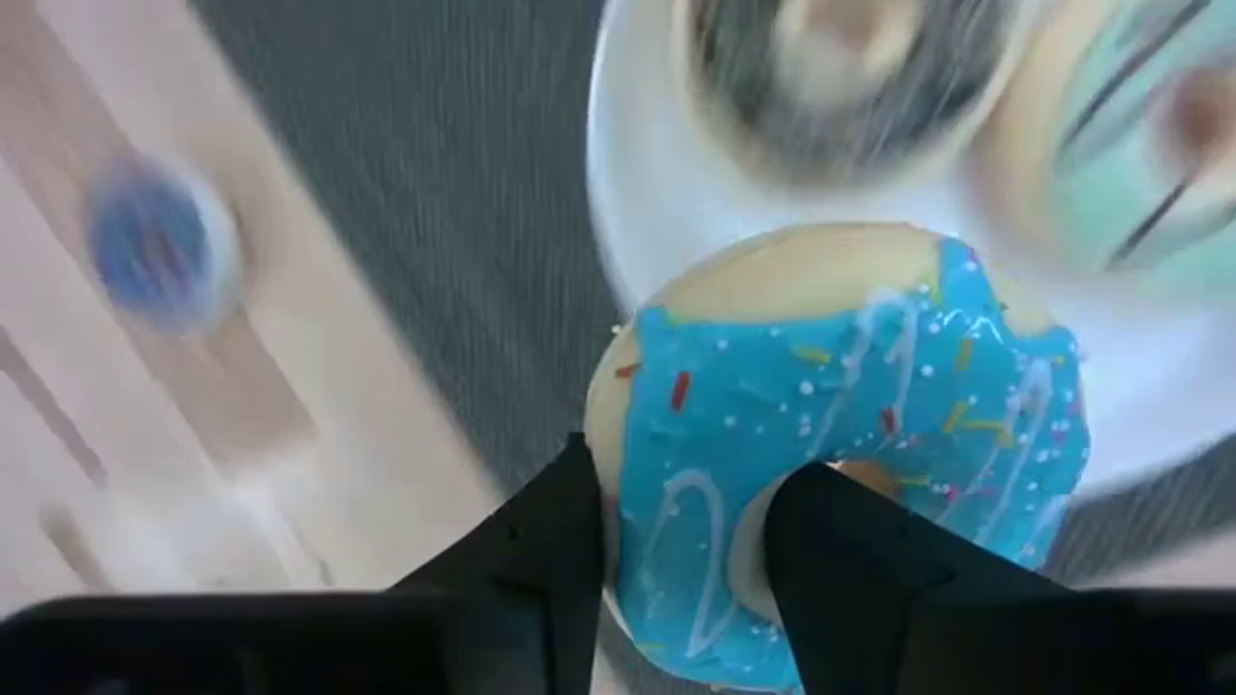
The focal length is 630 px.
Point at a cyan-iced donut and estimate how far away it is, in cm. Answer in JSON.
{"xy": [850, 444], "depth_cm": 8.0}
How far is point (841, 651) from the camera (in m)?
0.072
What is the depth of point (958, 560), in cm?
6.3
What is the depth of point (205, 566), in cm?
23.8
